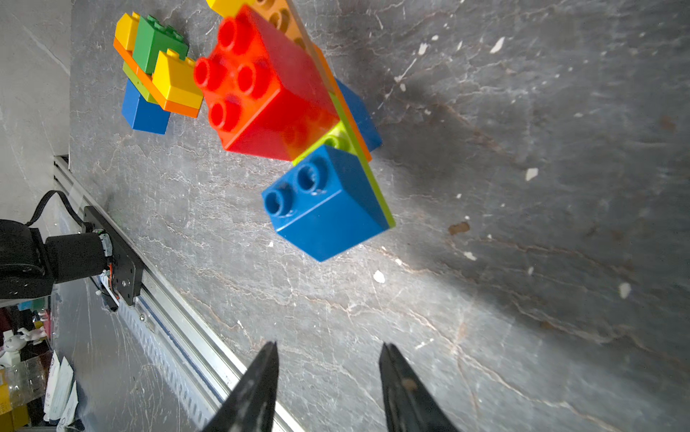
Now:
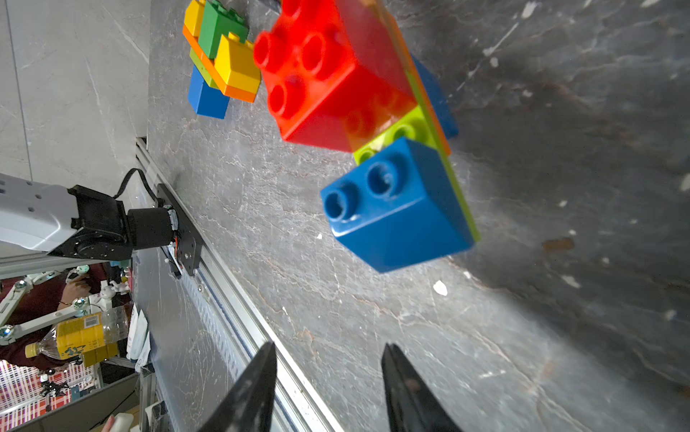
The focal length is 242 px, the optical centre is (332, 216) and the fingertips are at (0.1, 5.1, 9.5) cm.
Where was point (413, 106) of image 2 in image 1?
[337, 121]
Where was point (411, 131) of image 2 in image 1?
[335, 142]
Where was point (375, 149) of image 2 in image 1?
[305, 156]
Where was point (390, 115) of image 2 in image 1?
[321, 129]
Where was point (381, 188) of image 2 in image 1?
[308, 185]
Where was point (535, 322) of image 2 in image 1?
[450, 293]
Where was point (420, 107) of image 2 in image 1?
[342, 122]
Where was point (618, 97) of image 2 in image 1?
[484, 115]
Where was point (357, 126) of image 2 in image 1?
[293, 138]
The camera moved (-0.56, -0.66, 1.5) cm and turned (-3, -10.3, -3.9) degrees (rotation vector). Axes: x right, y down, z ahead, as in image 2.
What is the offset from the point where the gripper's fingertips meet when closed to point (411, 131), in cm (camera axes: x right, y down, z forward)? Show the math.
Same point in image 1: (335, 142)
Lens distortion: small
With the camera's turn undone = (335, 142) rotated by (3, 10.3, 3.9) degrees = (385, 128)
Parallax in x = 385 − 411 = -26 px
Pixels from centre = 385 − 332 = 53 px
Depth = (focal length × move right − pixels from centre × move ahead) ÷ parallax = (242 × (-0.56) − 53 × 1.5) ÷ (-26) = (-135.52 − 79.5) ÷ (-26) = -215.02 ÷ (-26) = 8.3 cm
Right of the camera ≈ 2.7 cm
Down from the camera ≈ -2.7 cm
Offset = (right, down, depth) − fingertips = (2.7, -2.7, 8.3) − (0.1, 5.1, 9.5) = (2.6, -7.8, -1.2) cm
Between the fingers? no
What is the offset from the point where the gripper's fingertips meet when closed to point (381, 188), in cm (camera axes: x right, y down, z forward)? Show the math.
Same point in image 1: (308, 185)
Lens distortion: small
With the camera's turn undone = (308, 185) rotated by (3, 10.3, 3.9) degrees = (354, 172)
Parallax in x = 354 − 381 = -27 px
Pixels from centre = 354 − 332 = 22 px
Depth = (focal length × move right − pixels from centre × move ahead) ÷ parallax = (242 × (-0.56) − 22 × 1.5) ÷ (-27) = (-135.52 − 33) ÷ (-27) = -168.52 ÷ (-27) = 6.2 cm
Right of the camera = (x − centre x) × depth ÷ focal length = (381 − 332) × 6.2 ÷ 242 = 1.3 cm
Down from the camera = (y − centre y) × depth ÷ focal length = (188 − 216) × 6.2 ÷ 242 = -0.7 cm
Offset = (right, down, depth) − fingertips = (1.3, -0.7, 6.2) − (0.1, 5.1, 9.5) = (1.2, -5.8, -3.3) cm
Between the fingers? no
